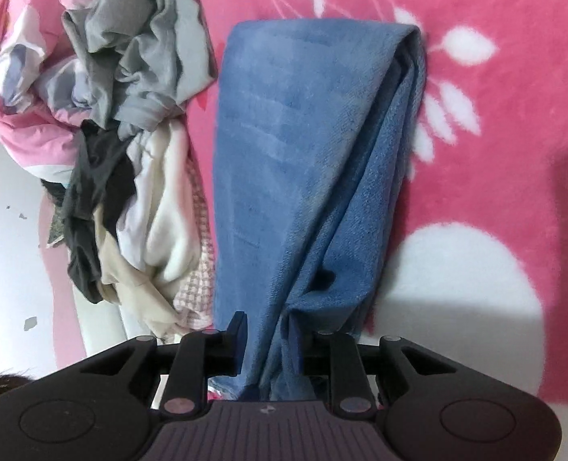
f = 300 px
Say the depth of the surface at <383, 283>.
151 mm.

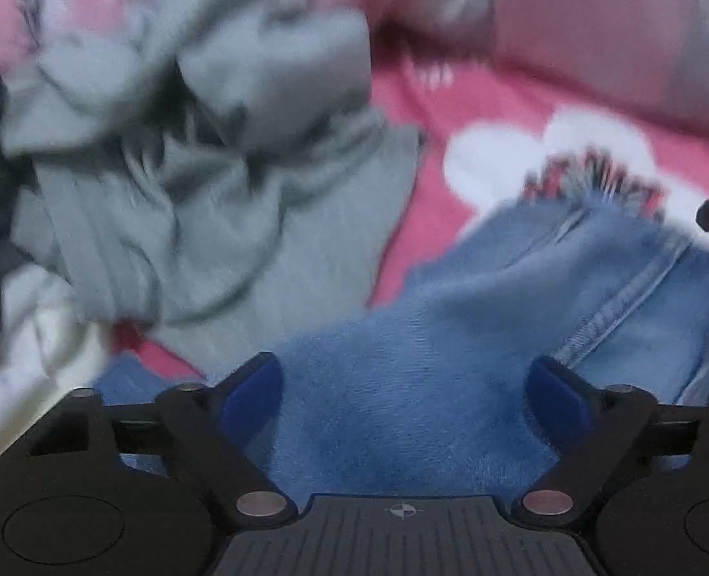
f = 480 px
Say the depth of the surface at <414, 140>.
384 mm.

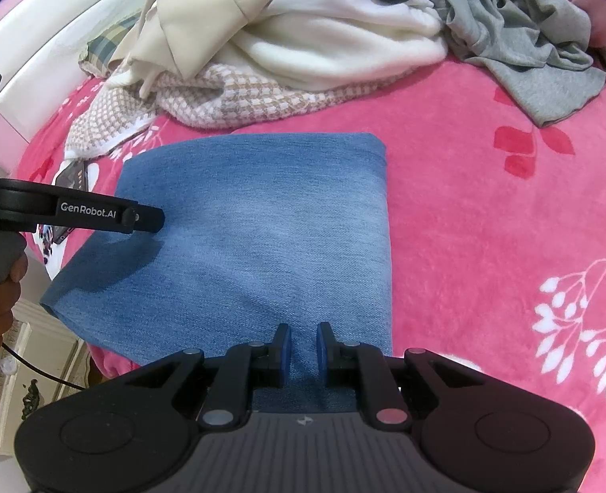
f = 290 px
Say the depth of the surface at <417, 153>.
232 mm.

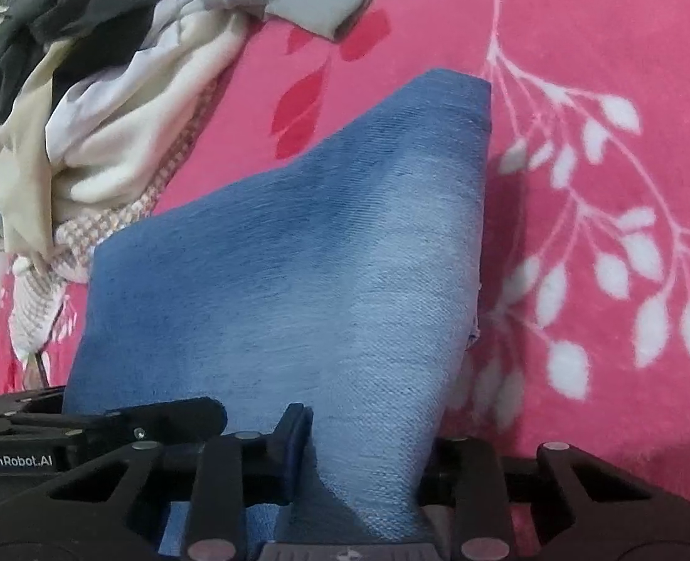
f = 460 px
Say the depth of the surface at <584, 32>.
178 mm.

